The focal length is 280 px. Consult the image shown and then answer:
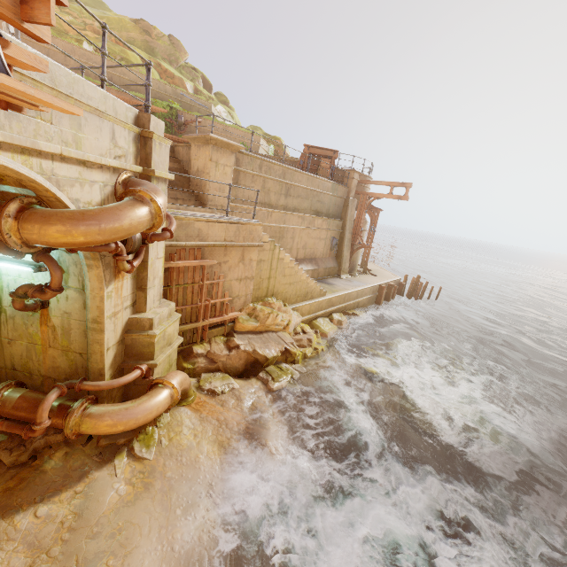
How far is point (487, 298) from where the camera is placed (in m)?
33.3

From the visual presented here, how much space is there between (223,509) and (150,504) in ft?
4.45

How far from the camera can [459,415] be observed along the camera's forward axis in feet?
31.8

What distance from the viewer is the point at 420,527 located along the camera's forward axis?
6.15 meters

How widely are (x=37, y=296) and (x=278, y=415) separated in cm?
626

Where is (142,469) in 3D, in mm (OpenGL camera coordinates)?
(-2747, -3626, -5512)

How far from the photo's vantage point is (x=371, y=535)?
5816 millimetres

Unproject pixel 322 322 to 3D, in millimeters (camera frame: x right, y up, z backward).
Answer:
(1924, -1924, -13836)

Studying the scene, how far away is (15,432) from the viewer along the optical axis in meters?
4.80

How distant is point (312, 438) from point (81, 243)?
7098mm

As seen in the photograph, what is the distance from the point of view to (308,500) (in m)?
6.22

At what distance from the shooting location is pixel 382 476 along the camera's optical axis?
7180 millimetres

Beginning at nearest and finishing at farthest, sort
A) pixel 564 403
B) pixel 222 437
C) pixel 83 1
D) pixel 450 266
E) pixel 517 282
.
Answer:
pixel 222 437
pixel 564 403
pixel 83 1
pixel 517 282
pixel 450 266

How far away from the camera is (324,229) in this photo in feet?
56.7

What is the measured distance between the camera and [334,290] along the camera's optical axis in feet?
52.5

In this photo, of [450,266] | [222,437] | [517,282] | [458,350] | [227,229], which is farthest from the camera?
[450,266]

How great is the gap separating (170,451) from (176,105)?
18835 millimetres

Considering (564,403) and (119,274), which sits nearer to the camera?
(119,274)

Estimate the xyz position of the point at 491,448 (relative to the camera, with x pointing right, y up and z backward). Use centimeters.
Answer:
(626, -498, -855)

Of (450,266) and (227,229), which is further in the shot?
(450,266)

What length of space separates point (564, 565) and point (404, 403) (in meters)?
4.64

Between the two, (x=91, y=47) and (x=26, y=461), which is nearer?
(x=26, y=461)

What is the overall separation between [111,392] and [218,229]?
15.6 feet
